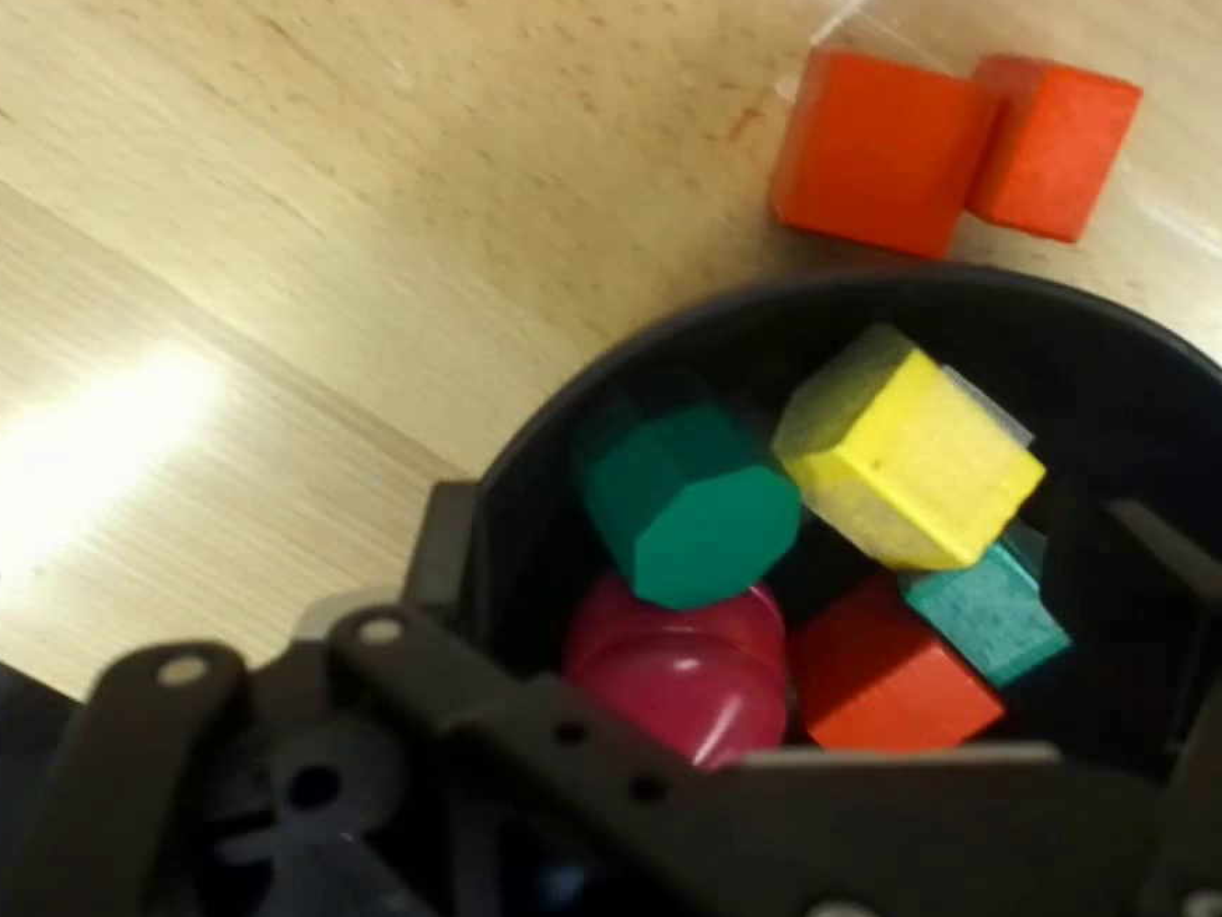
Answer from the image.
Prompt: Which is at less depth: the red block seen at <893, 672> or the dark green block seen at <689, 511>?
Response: dark green block

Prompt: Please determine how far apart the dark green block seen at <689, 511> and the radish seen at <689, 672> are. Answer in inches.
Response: 1.6

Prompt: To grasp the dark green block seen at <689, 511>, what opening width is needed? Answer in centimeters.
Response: 3.8

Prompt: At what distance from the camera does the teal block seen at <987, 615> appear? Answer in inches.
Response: 9.0

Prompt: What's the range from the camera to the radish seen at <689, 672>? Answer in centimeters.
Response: 21.9

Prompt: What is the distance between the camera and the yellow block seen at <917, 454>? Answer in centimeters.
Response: 20.4

